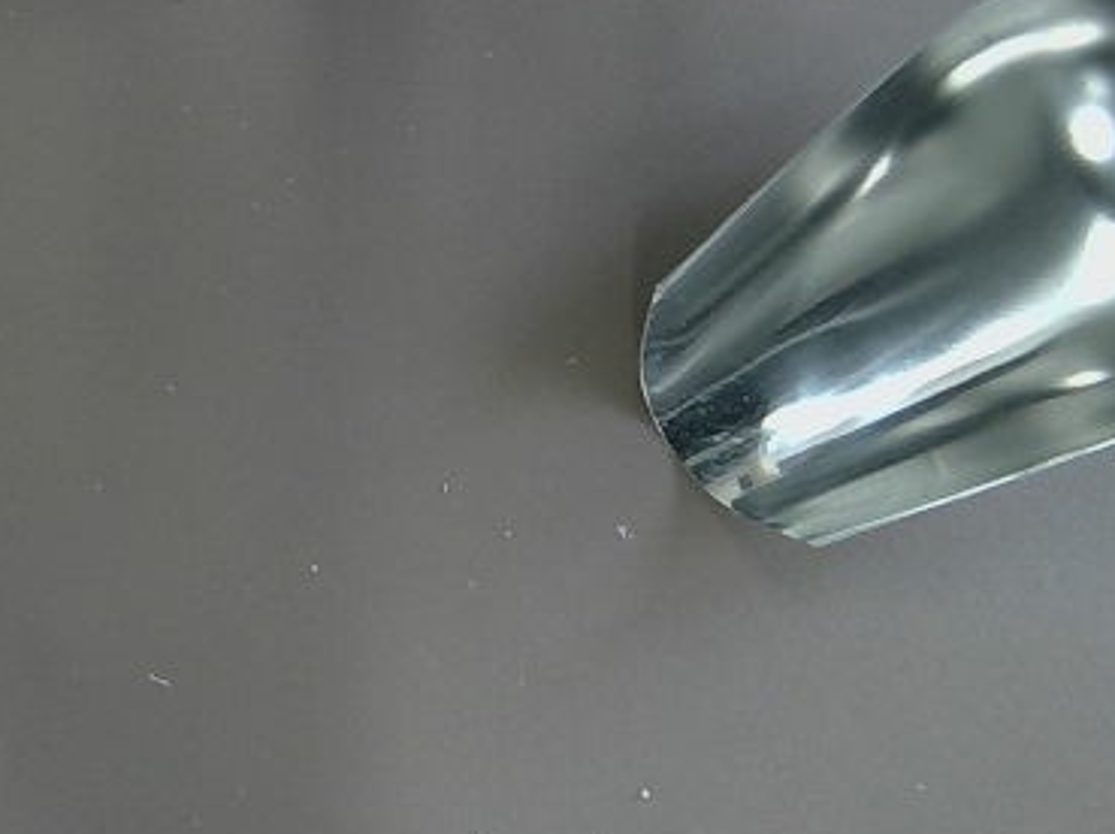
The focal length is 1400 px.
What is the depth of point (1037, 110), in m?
0.307
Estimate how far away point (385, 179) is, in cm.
34.3
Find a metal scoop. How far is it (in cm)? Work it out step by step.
Location: (1059, 231)
Edges: (934, 39), (1081, 452)
Span in the image = √((1081 - 934)² + (452 - 39)²) = 438 px
True span ≈ 9.9 cm
Depth = focal length × true span / span in the image = 1400 × 9.9 / 438 = 31.6 cm
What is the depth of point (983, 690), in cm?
33.3
